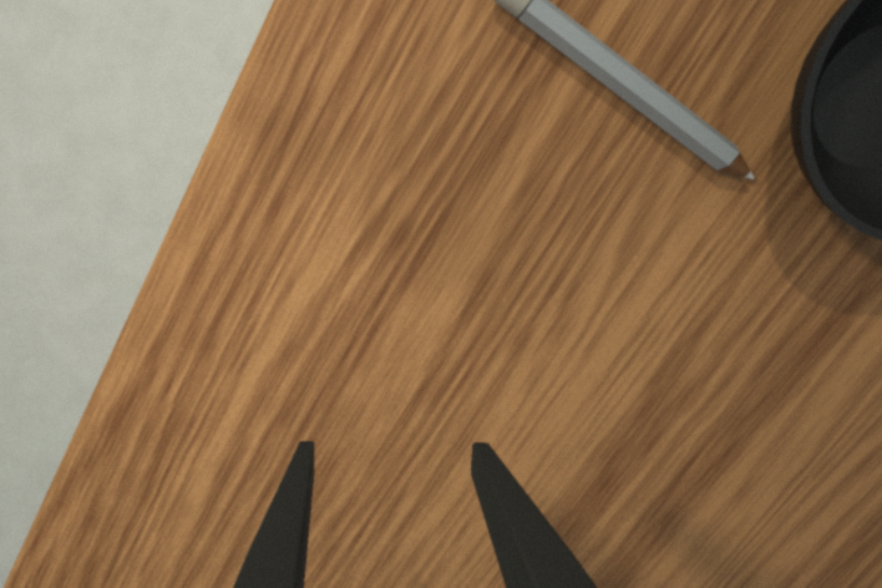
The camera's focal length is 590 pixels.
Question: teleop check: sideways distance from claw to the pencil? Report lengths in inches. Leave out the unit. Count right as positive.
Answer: +3.5

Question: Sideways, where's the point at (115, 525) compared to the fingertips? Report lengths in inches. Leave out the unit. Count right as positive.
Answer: -4.8

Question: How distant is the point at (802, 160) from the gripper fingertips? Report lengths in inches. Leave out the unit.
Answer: 6.8

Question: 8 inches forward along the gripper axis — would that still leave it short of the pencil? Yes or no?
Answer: No.

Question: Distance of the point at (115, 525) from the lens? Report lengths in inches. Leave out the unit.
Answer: 11.2

